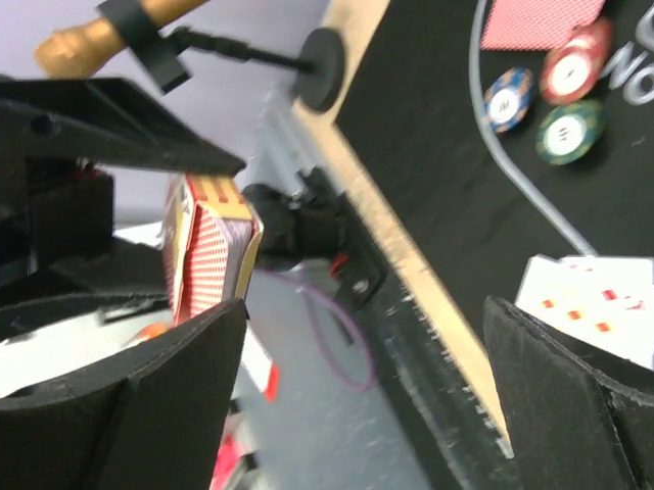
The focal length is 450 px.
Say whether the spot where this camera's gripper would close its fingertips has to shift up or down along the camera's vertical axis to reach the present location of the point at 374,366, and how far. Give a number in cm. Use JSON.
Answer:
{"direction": "down", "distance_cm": 11.2}

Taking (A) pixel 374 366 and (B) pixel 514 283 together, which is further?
(A) pixel 374 366

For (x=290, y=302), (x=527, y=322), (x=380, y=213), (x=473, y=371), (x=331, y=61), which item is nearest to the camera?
(x=527, y=322)

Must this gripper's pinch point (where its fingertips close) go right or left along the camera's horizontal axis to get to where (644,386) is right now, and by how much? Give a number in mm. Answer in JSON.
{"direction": "right", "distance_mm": 44}

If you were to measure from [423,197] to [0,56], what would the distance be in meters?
0.53

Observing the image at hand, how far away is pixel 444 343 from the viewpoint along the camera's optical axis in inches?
16.73

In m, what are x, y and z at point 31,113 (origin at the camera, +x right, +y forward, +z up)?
(-0.111, 0.177, 0.049)

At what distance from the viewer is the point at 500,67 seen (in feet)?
1.20

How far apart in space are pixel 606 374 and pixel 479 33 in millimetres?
379

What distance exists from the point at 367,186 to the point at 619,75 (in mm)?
287

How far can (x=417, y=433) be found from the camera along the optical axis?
44.9 centimetres

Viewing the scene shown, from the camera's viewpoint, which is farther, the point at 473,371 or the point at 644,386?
the point at 473,371

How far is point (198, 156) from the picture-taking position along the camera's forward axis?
209mm

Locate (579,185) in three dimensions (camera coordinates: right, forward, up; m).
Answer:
(0.185, 0.309, 0.044)

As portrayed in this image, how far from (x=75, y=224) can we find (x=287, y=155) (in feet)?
1.53

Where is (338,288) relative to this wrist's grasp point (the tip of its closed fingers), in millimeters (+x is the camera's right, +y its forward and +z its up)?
(5, 421, -27)

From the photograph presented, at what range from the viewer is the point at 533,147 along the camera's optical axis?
13.36 inches

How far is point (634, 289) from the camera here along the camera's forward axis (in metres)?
0.28

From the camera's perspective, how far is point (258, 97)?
0.73m

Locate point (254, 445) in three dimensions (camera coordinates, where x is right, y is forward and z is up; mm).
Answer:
(-126, 792, -356)

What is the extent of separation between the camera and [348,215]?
0.55 m

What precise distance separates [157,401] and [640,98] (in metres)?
0.33

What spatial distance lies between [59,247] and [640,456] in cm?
25.8

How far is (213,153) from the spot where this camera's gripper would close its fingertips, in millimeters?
120

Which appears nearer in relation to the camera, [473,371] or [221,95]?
[473,371]

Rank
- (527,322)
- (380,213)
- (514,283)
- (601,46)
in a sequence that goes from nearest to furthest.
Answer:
1. (527,322)
2. (601,46)
3. (514,283)
4. (380,213)

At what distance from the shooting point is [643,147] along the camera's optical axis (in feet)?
0.89
